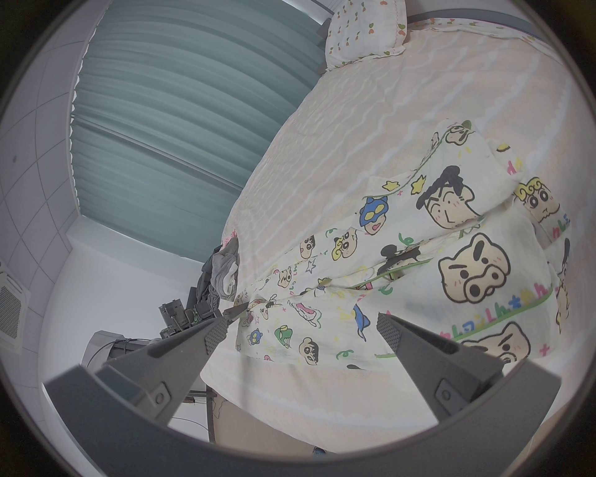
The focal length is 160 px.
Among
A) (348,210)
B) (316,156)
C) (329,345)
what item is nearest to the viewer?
(329,345)

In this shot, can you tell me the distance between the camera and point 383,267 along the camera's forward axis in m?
0.149

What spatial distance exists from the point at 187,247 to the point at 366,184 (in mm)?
2624

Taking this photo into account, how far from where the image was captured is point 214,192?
160.5 cm

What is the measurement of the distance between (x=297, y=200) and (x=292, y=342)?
314 mm

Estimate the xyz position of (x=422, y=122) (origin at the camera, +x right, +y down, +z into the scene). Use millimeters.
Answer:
(182, -169, 164)

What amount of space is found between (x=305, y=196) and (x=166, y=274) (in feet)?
8.699

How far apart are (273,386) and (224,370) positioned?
342mm

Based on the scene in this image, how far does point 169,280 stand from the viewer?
1.976 m

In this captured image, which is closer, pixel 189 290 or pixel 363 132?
pixel 363 132

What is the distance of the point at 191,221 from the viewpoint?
1832 millimetres

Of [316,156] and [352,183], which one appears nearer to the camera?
[352,183]

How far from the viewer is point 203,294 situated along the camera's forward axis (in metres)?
0.820

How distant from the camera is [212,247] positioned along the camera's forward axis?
87.25 inches

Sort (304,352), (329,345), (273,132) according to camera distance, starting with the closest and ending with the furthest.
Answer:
(329,345) → (304,352) → (273,132)

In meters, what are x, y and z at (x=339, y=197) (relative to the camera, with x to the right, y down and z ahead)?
(0.073, -0.073, 0.272)

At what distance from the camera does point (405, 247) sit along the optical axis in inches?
5.30

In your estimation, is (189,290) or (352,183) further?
(189,290)

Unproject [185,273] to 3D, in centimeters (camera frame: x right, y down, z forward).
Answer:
(-177.6, 54.9, 218.5)

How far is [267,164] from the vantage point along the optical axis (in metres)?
0.926

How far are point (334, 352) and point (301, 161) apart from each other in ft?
1.630

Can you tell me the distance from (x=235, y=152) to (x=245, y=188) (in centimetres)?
42.2

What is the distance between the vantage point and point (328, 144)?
37.5 centimetres
